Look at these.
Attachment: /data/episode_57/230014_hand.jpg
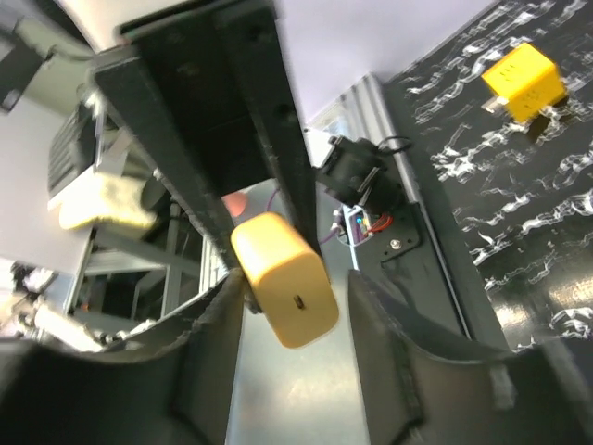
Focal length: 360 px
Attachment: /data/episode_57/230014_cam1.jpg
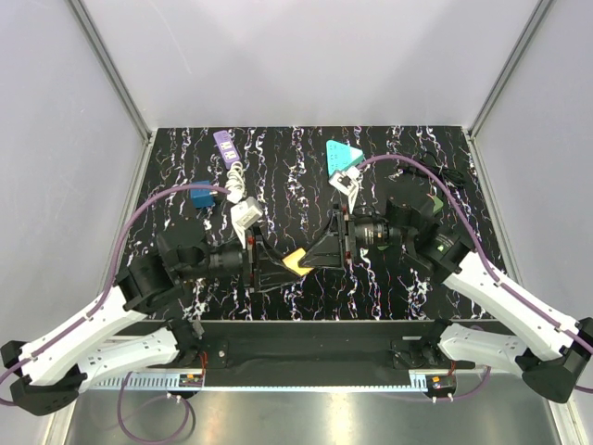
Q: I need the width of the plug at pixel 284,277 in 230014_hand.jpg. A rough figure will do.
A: 3 centimetres
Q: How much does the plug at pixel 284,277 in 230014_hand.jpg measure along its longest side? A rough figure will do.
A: 6 centimetres
